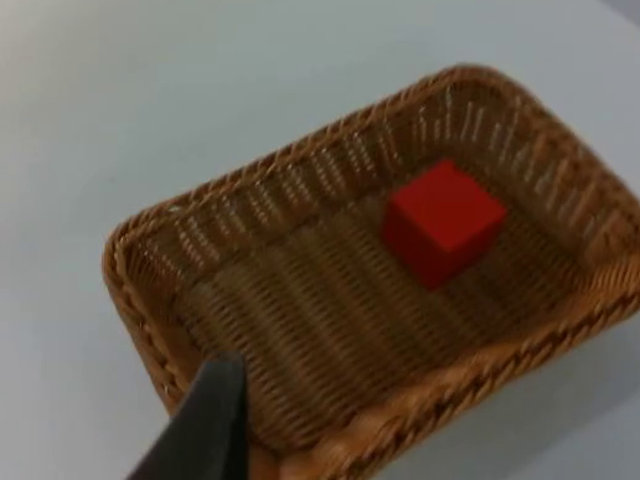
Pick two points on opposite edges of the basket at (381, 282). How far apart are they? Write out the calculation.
Physical span ≈ 28.9 cm
Opposite edges: (157, 390), (615, 175)
Apparent span = √((615 − 157)² + (390 − 175)²) = 506 px
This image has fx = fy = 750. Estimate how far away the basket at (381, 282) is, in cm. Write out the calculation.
Depth = focal length × physical span ÷ apparent span = 750 × 28.9 ÷ 506 = 42.8 cm
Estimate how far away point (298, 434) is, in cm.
41.8
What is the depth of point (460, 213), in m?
0.43
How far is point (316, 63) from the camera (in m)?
0.58
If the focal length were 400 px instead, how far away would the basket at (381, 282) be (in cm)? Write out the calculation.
Depth = focal length × physical span ÷ apparent span = 400 × 28.9 ÷ 506 = 22.8 cm
